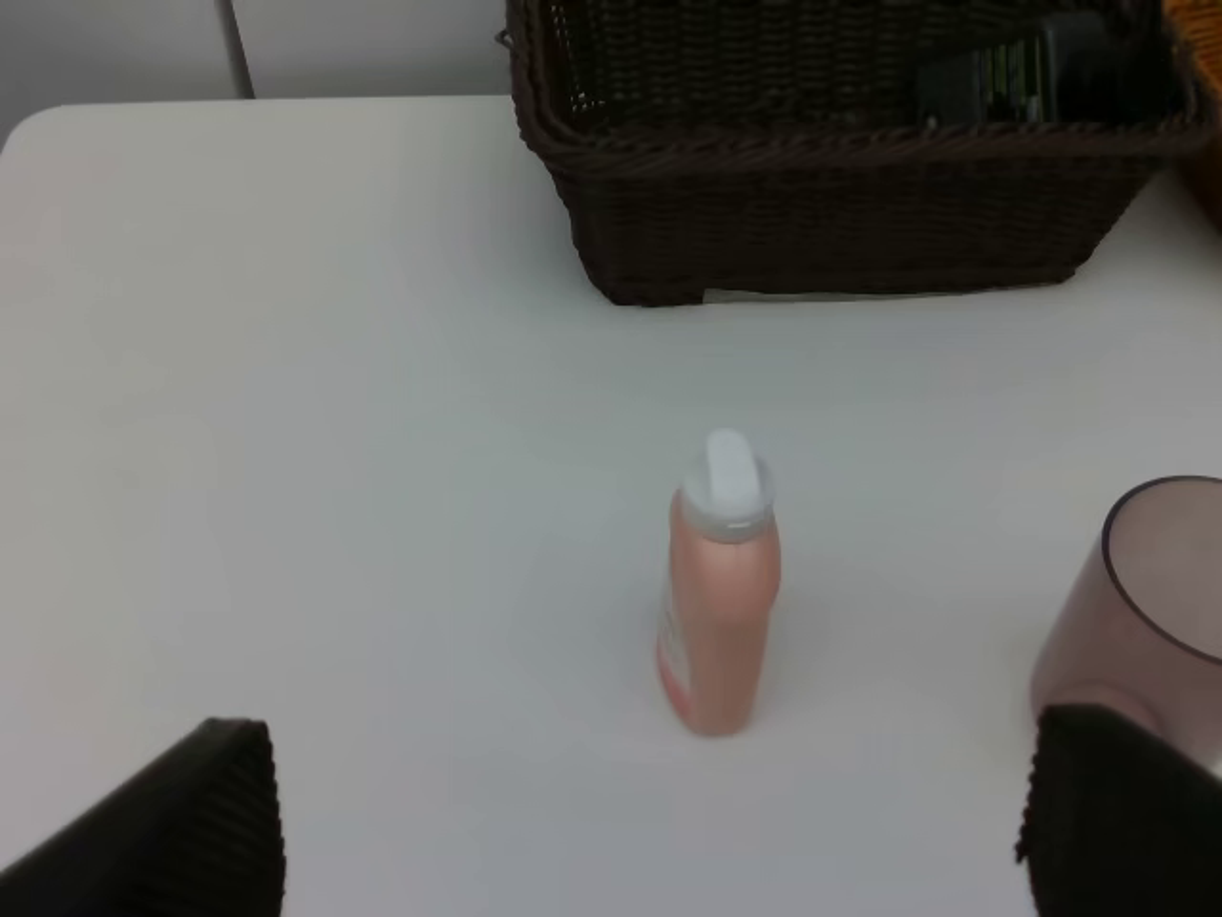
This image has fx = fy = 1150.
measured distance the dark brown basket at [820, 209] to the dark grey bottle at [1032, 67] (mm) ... 109
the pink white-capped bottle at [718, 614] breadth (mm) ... 35
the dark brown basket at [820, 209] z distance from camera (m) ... 0.484
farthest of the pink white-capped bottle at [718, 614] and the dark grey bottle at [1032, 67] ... dark grey bottle
